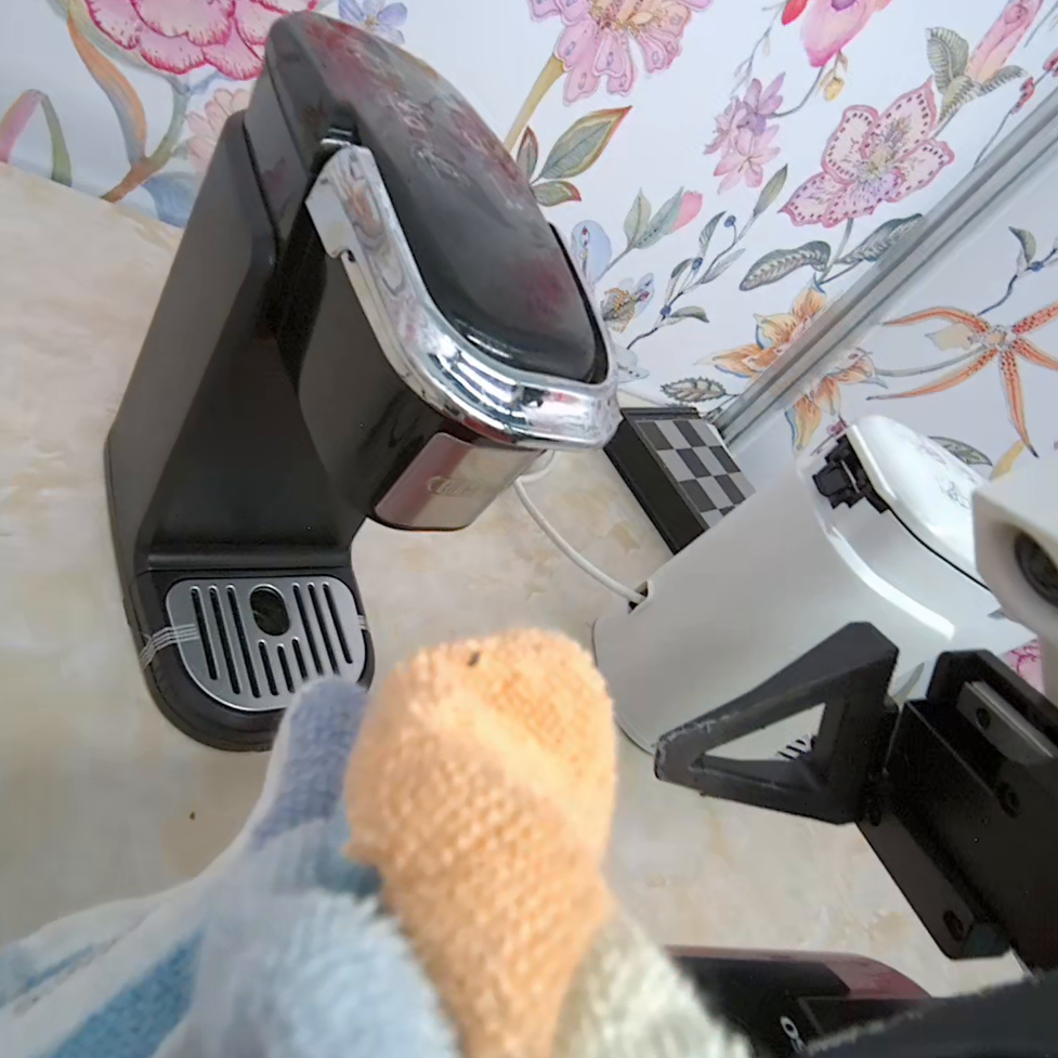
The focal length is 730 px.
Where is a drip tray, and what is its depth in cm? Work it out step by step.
Location: (260, 635)
Edges: (145, 644), (364, 642)
Size in pixels = √((364 - 145)² + (644 - 642)²) = 219 px
Real size ≈ 10.8 cm
Distance = focal length · real size / size in pixels = 730 · 10.8 / 219 = 36.0 cm
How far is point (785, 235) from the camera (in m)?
0.770
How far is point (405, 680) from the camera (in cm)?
7.2
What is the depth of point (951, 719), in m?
0.213
